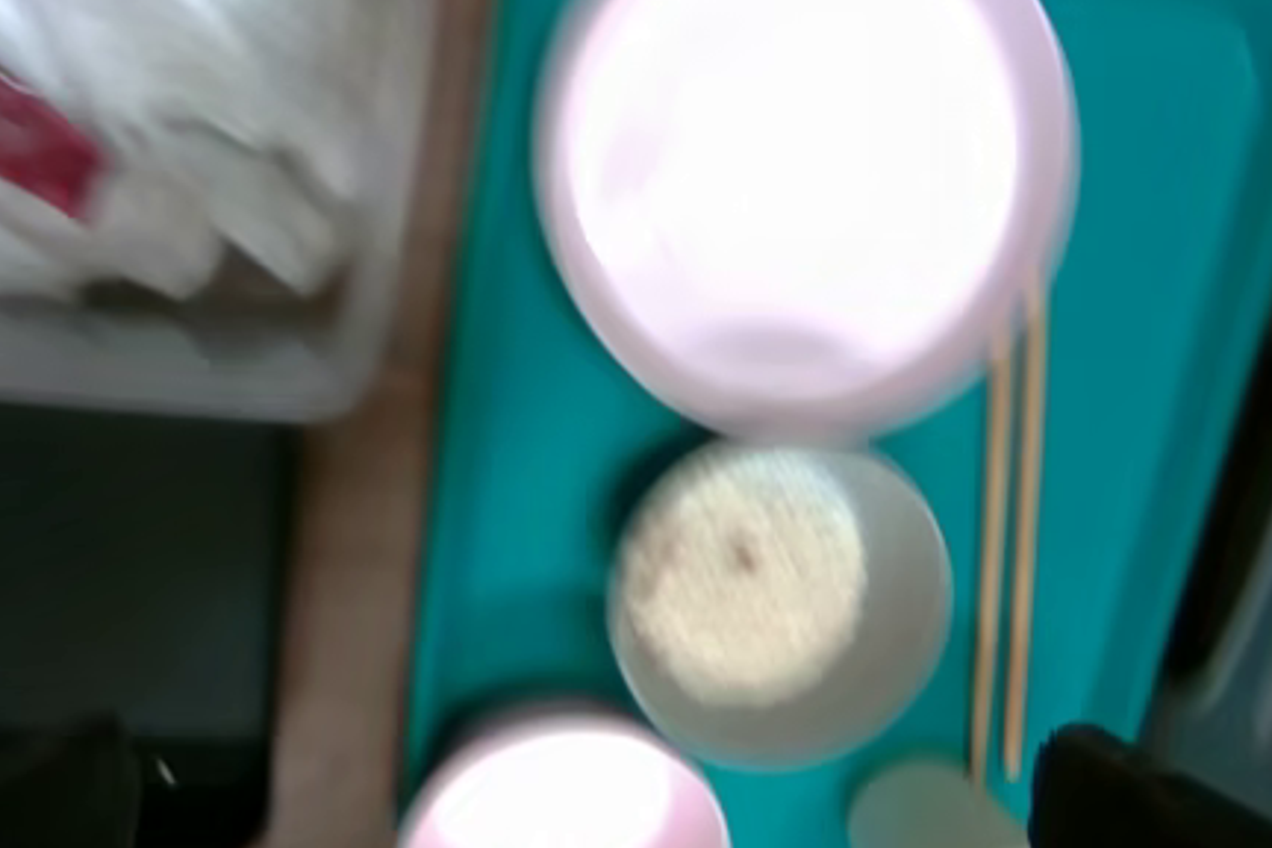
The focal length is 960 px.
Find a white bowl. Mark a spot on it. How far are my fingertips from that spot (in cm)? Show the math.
Where the fingertips would meet: pixel (579, 761), depth ≈ 9.5 cm
White bowl: pixel (805, 142), depth ≈ 33.2 cm
Ahead = object depth − fingertip depth = 33.2 − 9.5 = 23.7 cm
Right of the fingertips ≈ 7.6 cm
Down from the fingertips ≈ -13.1 cm
Total distance = √(ahead² + right² + down²) = √(23.7² + 7.6² + (-13.1)²) = 28.1 cm
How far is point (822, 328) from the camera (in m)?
0.34
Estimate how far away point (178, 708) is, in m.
0.35
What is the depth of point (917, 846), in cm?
36.1
